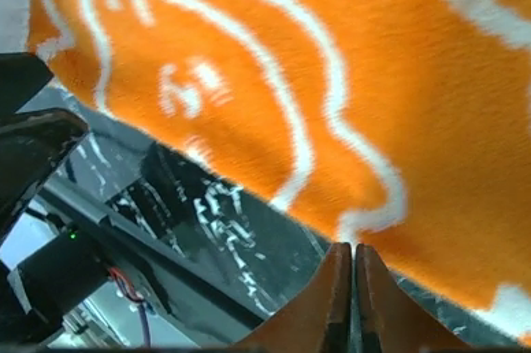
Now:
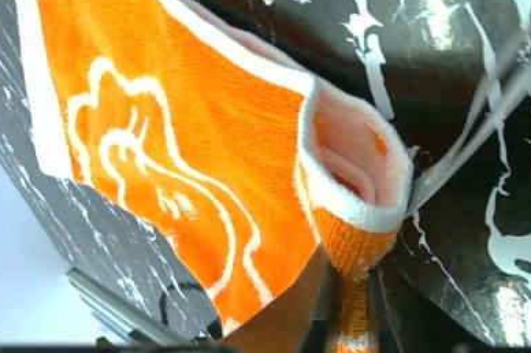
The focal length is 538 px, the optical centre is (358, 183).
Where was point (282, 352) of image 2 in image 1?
on the gripper
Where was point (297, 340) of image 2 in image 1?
on the gripper
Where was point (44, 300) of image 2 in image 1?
out of view
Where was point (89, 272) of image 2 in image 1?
out of view
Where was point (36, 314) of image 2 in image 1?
out of view
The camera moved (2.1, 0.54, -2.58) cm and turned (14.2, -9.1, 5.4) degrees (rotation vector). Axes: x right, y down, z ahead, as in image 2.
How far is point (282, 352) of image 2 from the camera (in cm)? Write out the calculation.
Match in image 1: it moves with the camera, so can't triangulate
Estimated depth ≈ 7.5 cm
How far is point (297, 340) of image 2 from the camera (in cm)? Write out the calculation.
Match in image 1: it moves with the camera, so can't triangulate
Estimated depth ≈ 8.2 cm
